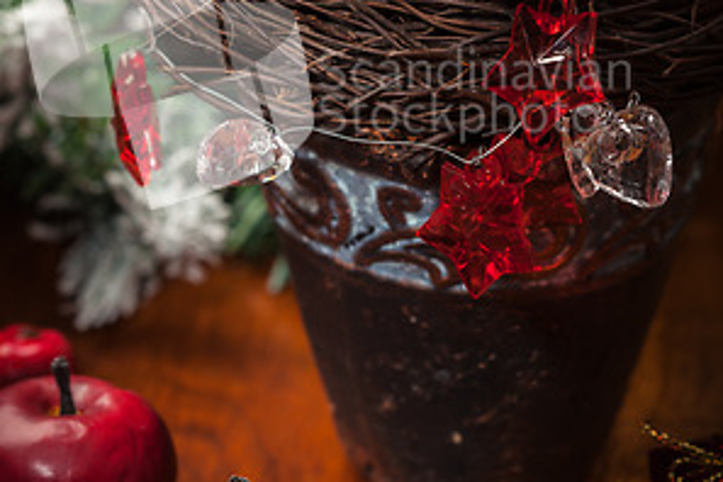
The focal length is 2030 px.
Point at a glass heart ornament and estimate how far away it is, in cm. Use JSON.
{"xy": [619, 154], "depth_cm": 48.2}
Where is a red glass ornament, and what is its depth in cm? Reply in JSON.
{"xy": [505, 215], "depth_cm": 49.3}
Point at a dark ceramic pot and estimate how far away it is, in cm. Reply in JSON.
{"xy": [463, 351], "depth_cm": 53.8}
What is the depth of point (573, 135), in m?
0.487
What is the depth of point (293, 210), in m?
0.544
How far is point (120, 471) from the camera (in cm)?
52.0
